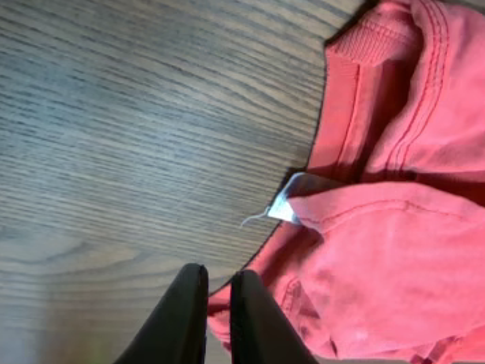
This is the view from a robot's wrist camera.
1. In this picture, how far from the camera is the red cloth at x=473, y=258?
10.0 inches
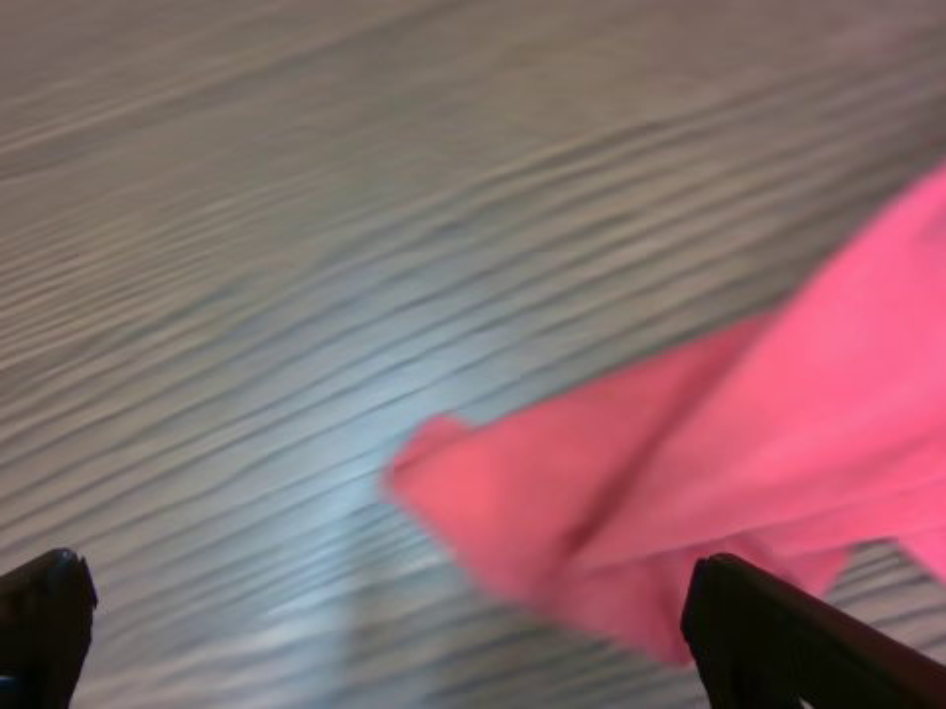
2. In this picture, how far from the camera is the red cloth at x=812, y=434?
8.0 inches
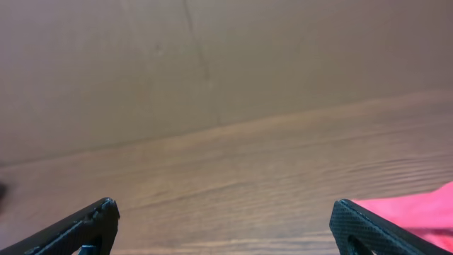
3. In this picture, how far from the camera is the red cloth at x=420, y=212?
10.8 inches
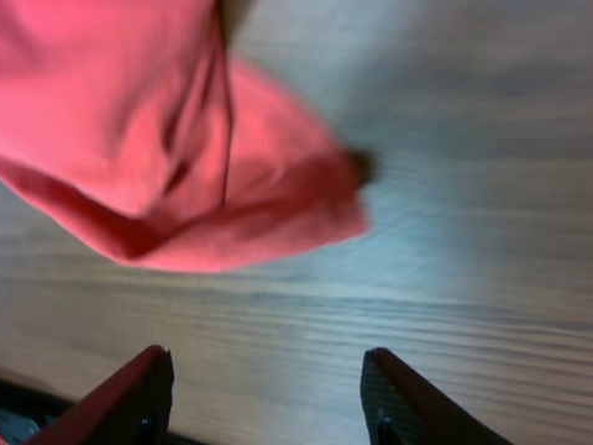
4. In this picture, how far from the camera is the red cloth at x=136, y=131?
6.3 inches
